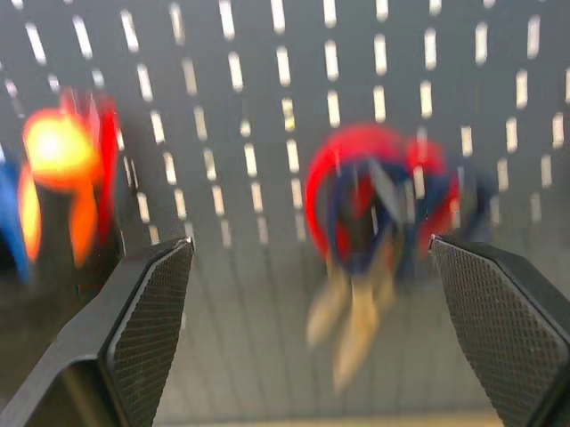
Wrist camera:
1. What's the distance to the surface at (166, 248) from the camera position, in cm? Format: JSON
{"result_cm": 8.8}
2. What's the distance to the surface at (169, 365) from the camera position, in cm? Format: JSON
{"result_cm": 8.4}
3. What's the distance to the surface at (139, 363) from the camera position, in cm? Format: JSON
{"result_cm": 6.6}
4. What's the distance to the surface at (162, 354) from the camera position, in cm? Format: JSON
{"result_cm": 7.8}
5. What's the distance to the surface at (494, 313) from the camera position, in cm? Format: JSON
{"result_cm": 7.4}
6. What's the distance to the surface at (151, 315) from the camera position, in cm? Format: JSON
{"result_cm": 7.2}
